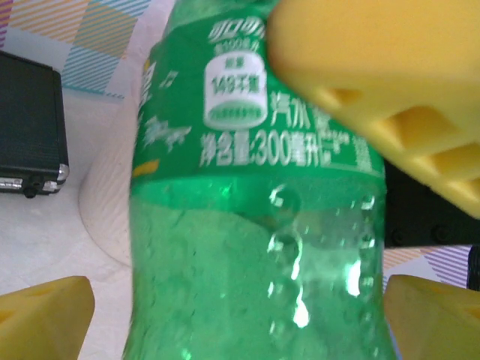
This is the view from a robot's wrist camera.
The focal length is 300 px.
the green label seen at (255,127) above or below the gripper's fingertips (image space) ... Above
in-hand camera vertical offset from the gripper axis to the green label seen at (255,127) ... Up by 5.8 centimeters
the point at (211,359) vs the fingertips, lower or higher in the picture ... Lower
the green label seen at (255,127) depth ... 5.3 centimeters
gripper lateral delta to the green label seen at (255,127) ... Right by 0.3 centimeters
